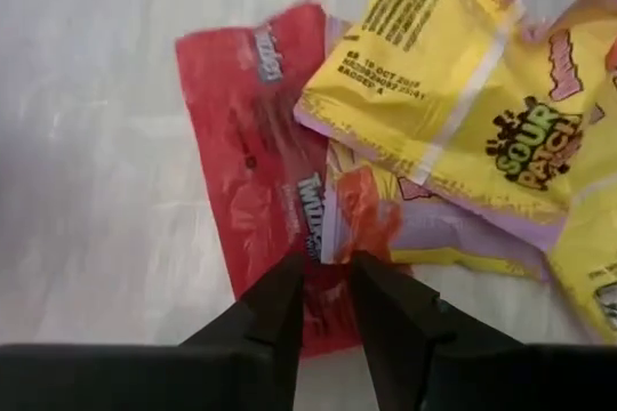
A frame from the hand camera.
Reaching the red packet at (259, 170) means the fingers travel 2 cm left, 3 cm up and 2 cm forward.
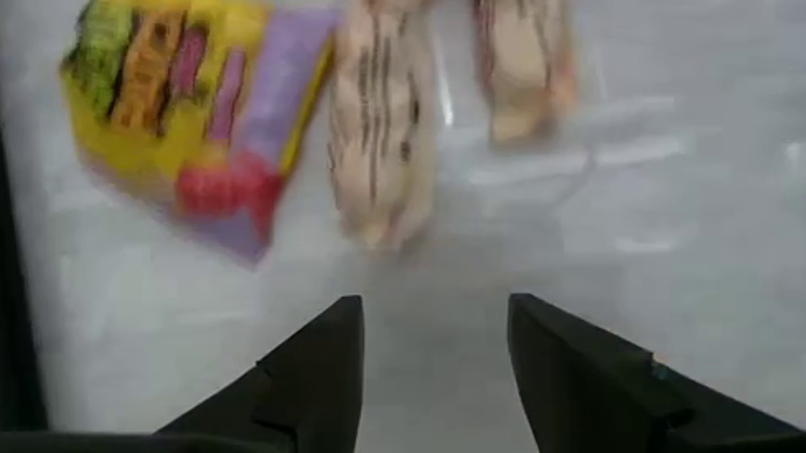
Reaching the yellow packet at (183, 96) means the fingers travel 6 cm left, 4 cm up and 4 cm forward.
